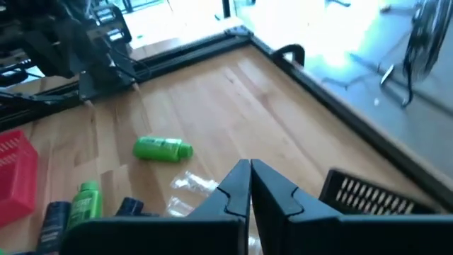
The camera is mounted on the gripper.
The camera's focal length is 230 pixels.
How wide does the green bottle at [153, 148] measure (centimeters)? No need to be exact. Just the number.
4
Along the viewing direction, how far away is the dark blue shave butter tube at [52, 229] (centimeters)? No need to be exact. Just the number.
30
Estimate the physical length of the green bottle at [153, 148] from the picture. Measure in centimeters. No need to be exact. Just the number.
10
